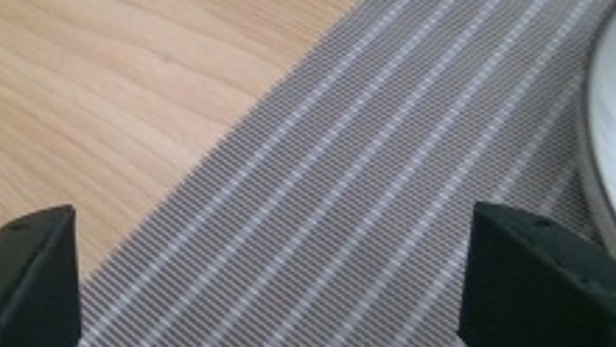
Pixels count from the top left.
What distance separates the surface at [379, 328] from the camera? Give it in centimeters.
16.4
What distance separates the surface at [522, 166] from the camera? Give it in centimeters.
19.8
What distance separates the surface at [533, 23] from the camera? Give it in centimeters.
23.1
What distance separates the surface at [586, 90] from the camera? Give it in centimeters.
17.4
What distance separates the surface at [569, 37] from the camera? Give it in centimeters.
23.0
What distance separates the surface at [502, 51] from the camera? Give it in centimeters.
22.2
